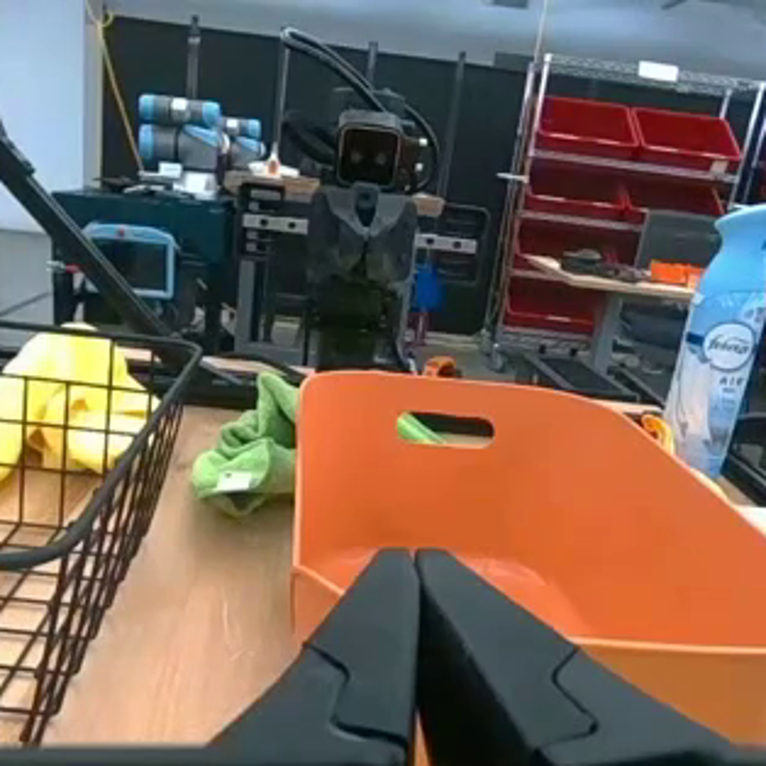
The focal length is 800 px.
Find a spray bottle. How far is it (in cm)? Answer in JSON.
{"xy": [725, 318], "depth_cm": 64.5}
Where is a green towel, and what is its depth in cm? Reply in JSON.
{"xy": [245, 472], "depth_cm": 49.4}
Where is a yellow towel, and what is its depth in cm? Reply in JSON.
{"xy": [6, 413], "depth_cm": 55.7}
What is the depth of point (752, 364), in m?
0.660
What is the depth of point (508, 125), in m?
4.087
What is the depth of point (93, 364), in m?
0.599
